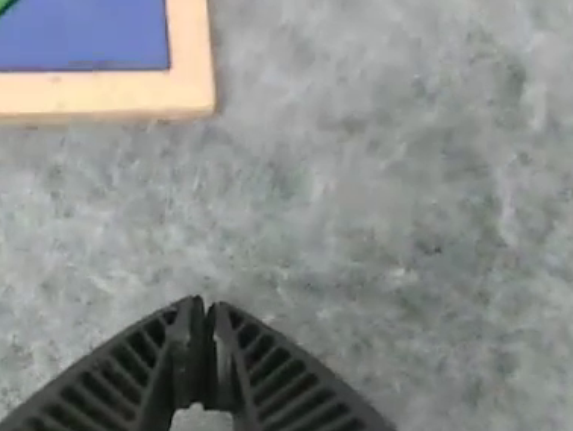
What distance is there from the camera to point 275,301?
6.46 inches

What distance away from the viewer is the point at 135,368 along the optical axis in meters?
0.108

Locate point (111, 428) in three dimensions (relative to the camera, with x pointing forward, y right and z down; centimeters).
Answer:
(9.5, -2.4, 3.0)

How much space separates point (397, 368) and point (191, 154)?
72mm

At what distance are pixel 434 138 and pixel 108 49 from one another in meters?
0.086

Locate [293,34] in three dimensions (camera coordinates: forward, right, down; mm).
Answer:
(179, 2, -47)

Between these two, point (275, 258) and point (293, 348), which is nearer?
point (293, 348)

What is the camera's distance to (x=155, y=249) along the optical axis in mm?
158

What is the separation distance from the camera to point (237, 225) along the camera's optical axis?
16.5 cm

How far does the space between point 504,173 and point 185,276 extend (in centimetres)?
8.9

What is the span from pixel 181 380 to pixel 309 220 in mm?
67

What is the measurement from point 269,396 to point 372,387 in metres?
0.063

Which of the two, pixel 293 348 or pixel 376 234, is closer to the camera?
pixel 293 348

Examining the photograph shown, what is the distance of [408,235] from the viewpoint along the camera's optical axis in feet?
0.580

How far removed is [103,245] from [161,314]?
0.043m

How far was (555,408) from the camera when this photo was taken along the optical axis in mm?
180

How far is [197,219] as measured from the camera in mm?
163

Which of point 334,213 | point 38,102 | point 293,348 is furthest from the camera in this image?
point 334,213

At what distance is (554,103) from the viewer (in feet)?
0.642

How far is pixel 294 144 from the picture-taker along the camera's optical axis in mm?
173

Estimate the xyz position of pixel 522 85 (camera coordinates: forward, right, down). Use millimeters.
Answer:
(194, 64, -36)

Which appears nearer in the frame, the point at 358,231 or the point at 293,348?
the point at 293,348

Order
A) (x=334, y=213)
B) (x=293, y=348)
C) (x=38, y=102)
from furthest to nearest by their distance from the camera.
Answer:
(x=334, y=213)
(x=38, y=102)
(x=293, y=348)
